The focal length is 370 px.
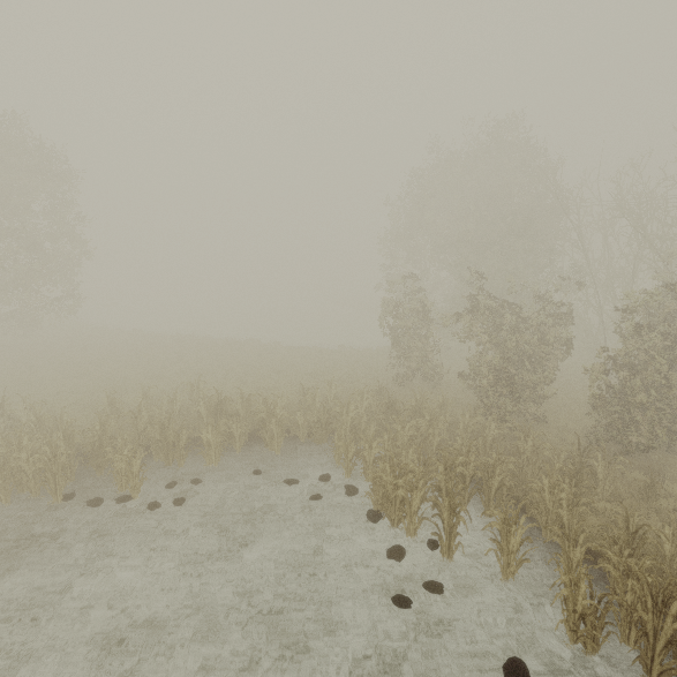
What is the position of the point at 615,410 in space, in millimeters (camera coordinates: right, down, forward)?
(8853, 2278, 11790)

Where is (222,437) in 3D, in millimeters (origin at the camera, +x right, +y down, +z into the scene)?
(-3779, 3213, 12116)

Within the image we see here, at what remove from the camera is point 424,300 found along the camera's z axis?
17.1 meters

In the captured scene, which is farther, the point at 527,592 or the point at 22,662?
the point at 527,592

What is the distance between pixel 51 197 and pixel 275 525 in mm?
24187

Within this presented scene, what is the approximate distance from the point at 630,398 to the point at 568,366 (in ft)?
47.3

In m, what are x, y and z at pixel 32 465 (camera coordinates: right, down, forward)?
(-8.28, 3.43, 10.17)

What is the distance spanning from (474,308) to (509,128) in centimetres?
1714

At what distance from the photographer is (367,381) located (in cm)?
2036

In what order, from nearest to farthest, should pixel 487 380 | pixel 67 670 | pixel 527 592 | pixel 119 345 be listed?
pixel 67 670 → pixel 527 592 → pixel 487 380 → pixel 119 345

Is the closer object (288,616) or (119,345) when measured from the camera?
(288,616)

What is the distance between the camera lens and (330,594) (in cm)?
769

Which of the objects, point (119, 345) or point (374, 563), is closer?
point (374, 563)

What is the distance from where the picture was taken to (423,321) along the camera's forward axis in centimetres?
1779

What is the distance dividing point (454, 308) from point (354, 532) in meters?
20.6

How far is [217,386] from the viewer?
746 inches

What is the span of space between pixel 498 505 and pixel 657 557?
10.3 ft

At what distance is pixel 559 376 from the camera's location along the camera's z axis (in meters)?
20.6

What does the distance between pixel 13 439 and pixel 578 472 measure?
15.4 m

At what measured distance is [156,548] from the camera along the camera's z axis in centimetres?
875

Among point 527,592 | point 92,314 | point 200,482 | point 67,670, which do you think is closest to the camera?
point 67,670

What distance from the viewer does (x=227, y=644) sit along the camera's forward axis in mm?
6689
